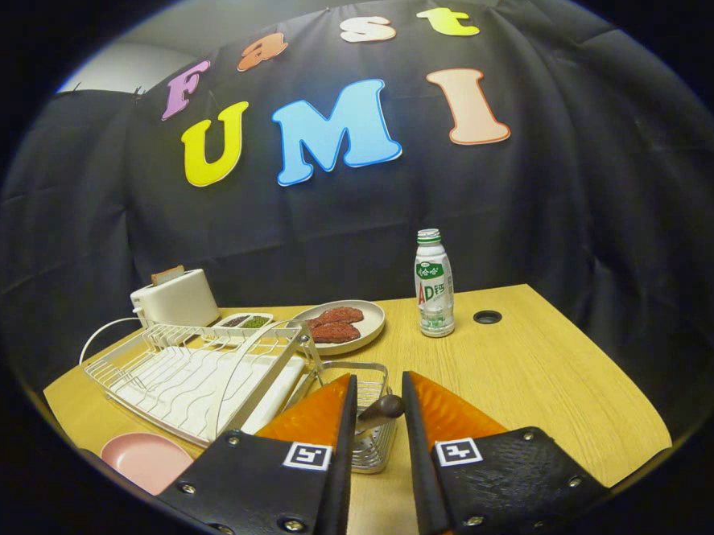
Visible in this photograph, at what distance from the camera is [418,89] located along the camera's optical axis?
522mm

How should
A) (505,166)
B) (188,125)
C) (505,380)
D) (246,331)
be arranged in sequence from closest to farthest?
(505,380), (246,331), (505,166), (188,125)

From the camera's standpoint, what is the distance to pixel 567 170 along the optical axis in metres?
0.481

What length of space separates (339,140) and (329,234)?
0.282 meters

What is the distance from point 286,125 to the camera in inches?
24.39

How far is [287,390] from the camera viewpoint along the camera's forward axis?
316mm

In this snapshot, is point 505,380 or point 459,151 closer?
point 505,380

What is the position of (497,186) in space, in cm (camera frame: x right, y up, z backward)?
(33.0, 22.5, -53.6)

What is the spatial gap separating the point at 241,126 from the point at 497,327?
0.901m

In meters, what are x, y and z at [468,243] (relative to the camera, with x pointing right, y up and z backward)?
(0.261, 0.067, -0.583)

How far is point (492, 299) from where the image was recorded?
0.527 m

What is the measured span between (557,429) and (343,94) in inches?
34.04

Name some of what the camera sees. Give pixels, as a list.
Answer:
- wire basket (371, 446)
- white wire dish rack (194, 376)
- spoon handle (383, 409)

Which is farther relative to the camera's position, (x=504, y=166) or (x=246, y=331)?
(x=504, y=166)

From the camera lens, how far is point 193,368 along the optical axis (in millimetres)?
385

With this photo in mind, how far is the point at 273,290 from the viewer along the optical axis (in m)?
0.738

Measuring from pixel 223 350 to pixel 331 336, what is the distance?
0.234 meters

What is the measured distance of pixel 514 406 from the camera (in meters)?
0.209
